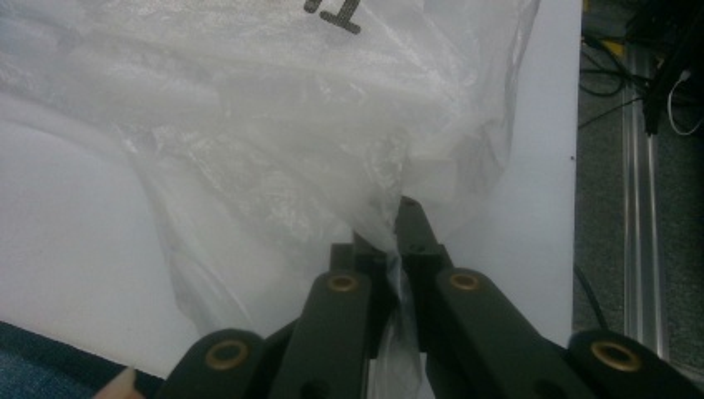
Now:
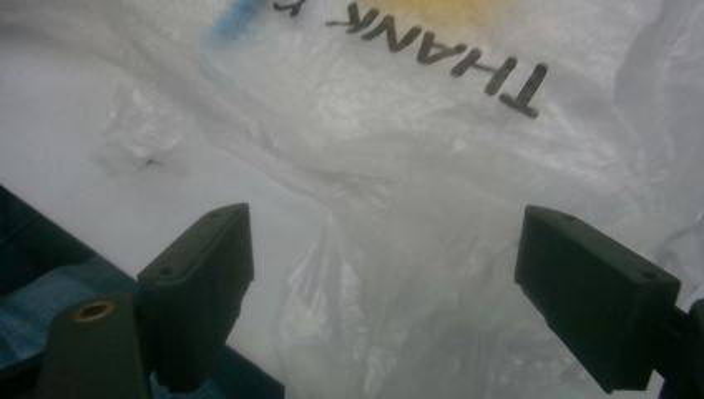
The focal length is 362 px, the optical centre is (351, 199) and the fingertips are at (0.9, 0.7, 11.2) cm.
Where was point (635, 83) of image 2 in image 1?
out of view
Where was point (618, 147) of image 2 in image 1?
[434, 55]
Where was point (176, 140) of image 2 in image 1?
out of view
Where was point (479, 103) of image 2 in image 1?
[300, 20]
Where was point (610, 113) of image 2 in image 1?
[424, 23]
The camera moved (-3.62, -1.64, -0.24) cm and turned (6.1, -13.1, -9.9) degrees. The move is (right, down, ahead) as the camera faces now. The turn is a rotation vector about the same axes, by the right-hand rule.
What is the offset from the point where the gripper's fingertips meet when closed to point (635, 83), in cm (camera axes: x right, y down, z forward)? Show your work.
Same point in image 1: out of view, so can't triangulate
Depth ≈ 19.0 cm
Right of the camera = (x - centre x) · depth / focal length = (635 - 351) · 19.0 / 362 = 14.9 cm
Down from the camera = (y - centre y) · depth / focal length = (83 - 199) · 19.0 / 362 = -6.1 cm
From the fingertips = (right, down, depth) - fingertips = (14.9, -6.1, 19.0) - (0.9, 0.7, 11.2) = (14.0, -6.8, 7.8) cm
Between the fingers? no
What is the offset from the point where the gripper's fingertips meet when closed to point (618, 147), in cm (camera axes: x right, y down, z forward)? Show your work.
Same point in image 1: (434, 55)
Lens distortion: small
Corrected for the turn = (434, 55) rotated by (-6.1, 13.1, 9.9) degrees = (545, 112)
Shift in x = 545 - 618 = -73 px
Pixels from centre = 545 - 351 = 194 px
Depth = (focal length · move right - pixels from centre · move ahead) / shift = (362 · (-3.62) - 194 · (-0.24)) / (-73) = (-1310.44 - (-46.56)) / (-73) = -1263.88 / (-73) = 17.3 cm
Right of the camera = (x - centre x) · depth / focal length = (618 - 351) · 17.3 / 362 = 12.8 cm
Down from the camera = (y - centre y) · depth / focal length = (147 - 199) · 17.3 / 362 = -2.5 cm
From the fingertips = (right, down, depth) - fingertips = (12.8, -2.5, 17.3) - (0.9, 0.7, 11.2) = (11.9, -3.2, 6.1) cm
Between the fingers? no
